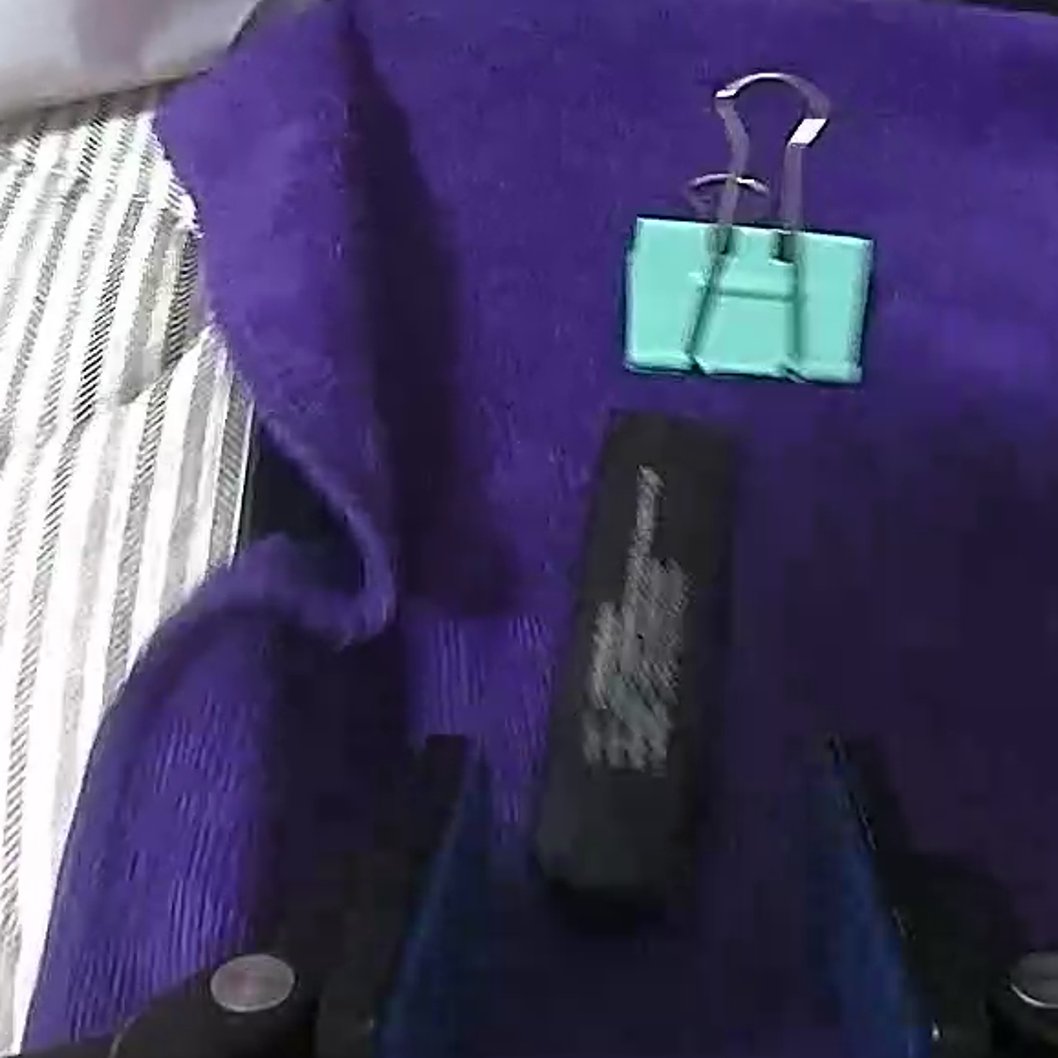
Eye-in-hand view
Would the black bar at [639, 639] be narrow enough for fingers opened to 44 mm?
yes
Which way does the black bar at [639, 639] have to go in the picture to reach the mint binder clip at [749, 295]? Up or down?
up
